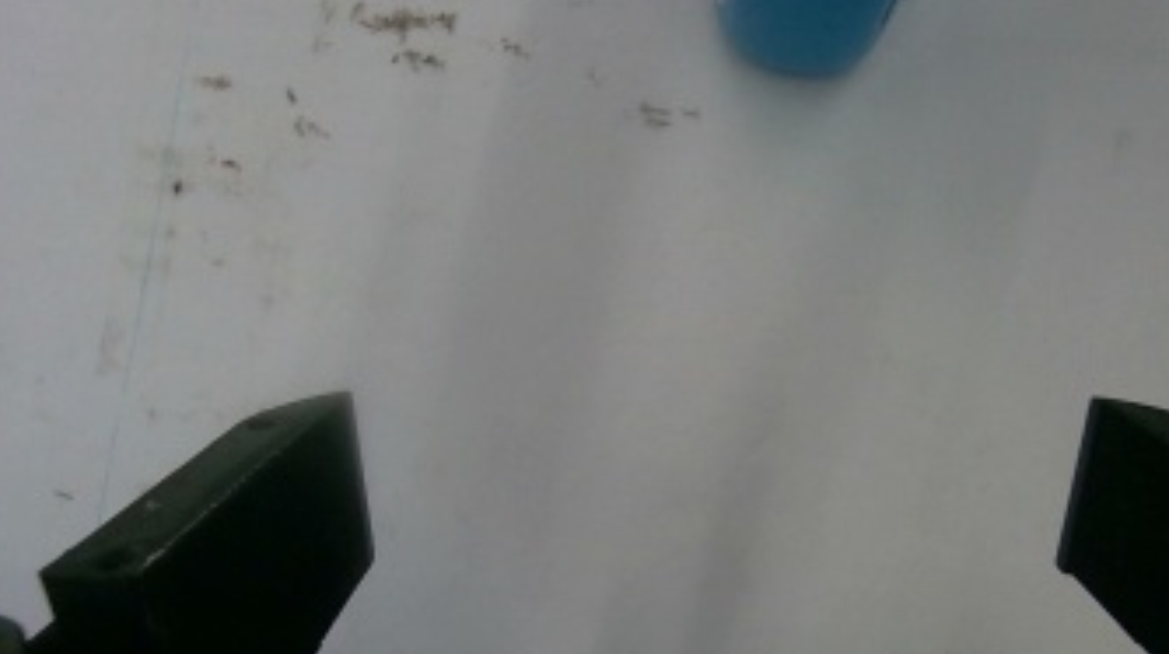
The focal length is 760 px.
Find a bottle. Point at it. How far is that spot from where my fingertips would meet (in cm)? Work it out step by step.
Where the fingertips would meet: at (702, 449), depth ~ 11.4 cm
Bottle: at (803, 22), depth ~ 17.8 cm
Forward = object depth - fingertip depth = 17.8 - 11.4 = 6.4 cm
Right of the fingertips ~ 2.9 cm
Down from the fingertips ~ -9.6 cm
Straight-line distance = sqrt(forward**2 + right**2 + down**2) = sqrt(6.4**2 + 2.9**2 + (-9.6)**2) = 11.9 cm
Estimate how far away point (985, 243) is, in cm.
20.2
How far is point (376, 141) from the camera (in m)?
0.21
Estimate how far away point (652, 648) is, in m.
0.20
